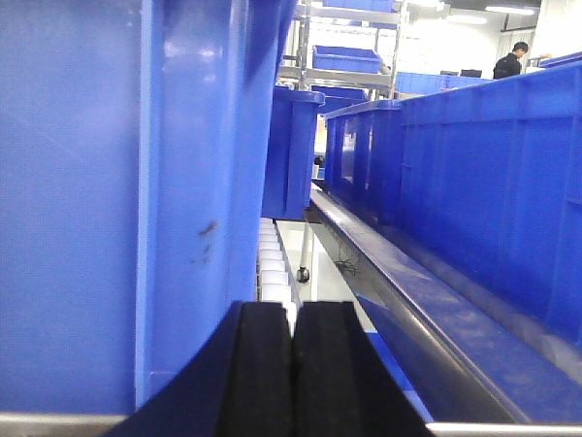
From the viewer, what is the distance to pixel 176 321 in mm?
173

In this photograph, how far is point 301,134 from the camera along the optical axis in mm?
621

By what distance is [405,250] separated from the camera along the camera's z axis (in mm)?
516

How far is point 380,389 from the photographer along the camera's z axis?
0.260 feet

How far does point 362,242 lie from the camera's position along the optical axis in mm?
432

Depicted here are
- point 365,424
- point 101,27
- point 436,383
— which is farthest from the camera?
point 436,383

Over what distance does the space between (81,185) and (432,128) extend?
16.07 inches

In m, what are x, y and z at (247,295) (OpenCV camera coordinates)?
(-0.019, 0.034, 0.213)

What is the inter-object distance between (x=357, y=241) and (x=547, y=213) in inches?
6.45

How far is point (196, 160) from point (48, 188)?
4.7 cm

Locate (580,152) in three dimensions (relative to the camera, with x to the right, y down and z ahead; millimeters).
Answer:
(168, -38, 281)

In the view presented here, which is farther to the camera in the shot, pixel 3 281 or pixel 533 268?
pixel 533 268

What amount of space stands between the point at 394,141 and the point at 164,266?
1.566 ft

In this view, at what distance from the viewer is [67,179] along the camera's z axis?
0.496 ft

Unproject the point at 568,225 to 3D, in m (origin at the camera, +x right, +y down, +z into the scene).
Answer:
(0.167, 0.004, 0.292)

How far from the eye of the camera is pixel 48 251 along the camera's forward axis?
15.8cm

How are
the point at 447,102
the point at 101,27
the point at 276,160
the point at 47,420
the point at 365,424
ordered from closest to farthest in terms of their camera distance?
1. the point at 365,424
2. the point at 101,27
3. the point at 47,420
4. the point at 447,102
5. the point at 276,160

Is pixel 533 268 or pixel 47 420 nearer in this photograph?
pixel 47 420

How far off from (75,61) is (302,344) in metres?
0.109

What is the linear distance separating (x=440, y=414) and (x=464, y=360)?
42mm

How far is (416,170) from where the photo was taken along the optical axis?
0.537 m

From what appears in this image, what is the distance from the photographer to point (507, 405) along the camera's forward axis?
197 mm
